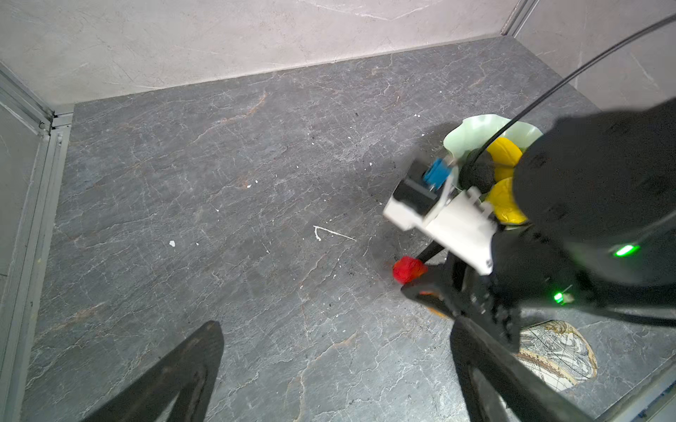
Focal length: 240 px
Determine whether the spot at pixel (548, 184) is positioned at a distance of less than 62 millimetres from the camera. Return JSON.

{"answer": false}

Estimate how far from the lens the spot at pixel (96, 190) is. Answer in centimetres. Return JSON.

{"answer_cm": 36.3}

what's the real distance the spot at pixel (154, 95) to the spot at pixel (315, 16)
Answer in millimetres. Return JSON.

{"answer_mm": 362}

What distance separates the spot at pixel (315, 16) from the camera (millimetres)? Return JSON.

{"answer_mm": 500}

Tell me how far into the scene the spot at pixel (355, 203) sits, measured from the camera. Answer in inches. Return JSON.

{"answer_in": 15.4}

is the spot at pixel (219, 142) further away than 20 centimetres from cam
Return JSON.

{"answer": true}

